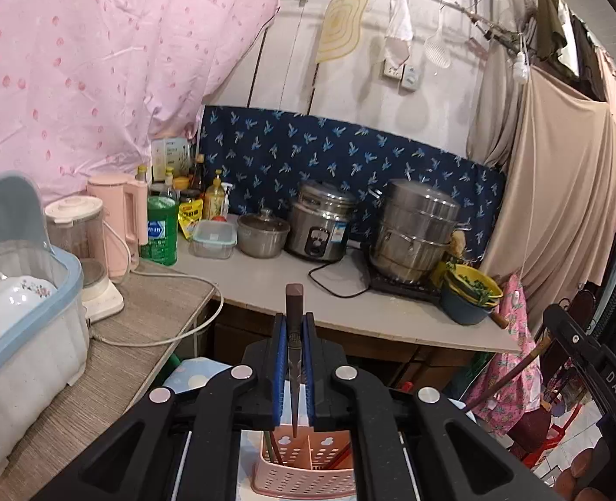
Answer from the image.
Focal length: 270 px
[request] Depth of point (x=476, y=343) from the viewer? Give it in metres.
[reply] 0.703 metres.
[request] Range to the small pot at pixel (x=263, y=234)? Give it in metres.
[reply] Roughly 0.874 metres.
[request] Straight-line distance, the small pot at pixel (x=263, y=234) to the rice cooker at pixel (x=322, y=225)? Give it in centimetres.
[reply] ~19.9 centimetres
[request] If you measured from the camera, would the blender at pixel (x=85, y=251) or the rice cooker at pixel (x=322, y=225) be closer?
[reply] Closer: the blender
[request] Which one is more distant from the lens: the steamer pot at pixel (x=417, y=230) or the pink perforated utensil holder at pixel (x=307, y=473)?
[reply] The steamer pot is farther.
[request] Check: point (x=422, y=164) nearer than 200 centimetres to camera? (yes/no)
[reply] Yes
